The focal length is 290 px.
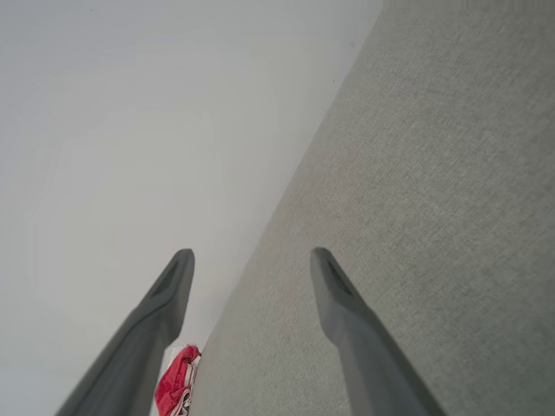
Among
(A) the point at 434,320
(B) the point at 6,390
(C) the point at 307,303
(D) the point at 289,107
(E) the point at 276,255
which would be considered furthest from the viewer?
(B) the point at 6,390

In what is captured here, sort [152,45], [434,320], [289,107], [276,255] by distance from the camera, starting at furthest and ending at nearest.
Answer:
[289,107] → [152,45] → [276,255] → [434,320]

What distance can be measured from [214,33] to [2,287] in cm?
81.7

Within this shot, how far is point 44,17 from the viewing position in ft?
1.359

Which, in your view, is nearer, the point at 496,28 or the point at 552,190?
the point at 552,190

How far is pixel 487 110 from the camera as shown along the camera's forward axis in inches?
6.60

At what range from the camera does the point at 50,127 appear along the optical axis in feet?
1.640

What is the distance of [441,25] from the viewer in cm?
22.7

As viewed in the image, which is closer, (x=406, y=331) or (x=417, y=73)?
(x=406, y=331)

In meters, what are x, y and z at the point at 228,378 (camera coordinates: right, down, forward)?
(-0.069, 0.239, 0.395)

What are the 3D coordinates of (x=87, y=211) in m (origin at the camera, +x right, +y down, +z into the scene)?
(-0.425, 0.007, 0.598)

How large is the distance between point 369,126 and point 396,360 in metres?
0.235

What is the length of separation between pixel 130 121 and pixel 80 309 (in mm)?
577

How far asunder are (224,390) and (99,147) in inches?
19.33

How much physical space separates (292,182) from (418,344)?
29.6 centimetres

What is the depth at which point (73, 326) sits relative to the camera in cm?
77.5

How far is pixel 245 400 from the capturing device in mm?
320

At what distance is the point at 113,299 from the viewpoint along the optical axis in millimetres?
741

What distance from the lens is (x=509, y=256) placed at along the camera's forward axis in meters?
0.138

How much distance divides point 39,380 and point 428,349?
127.0cm

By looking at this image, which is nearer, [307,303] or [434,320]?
[434,320]

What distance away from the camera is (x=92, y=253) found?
65.7 cm

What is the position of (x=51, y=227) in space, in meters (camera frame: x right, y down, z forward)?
(-0.522, 0.047, 0.604)
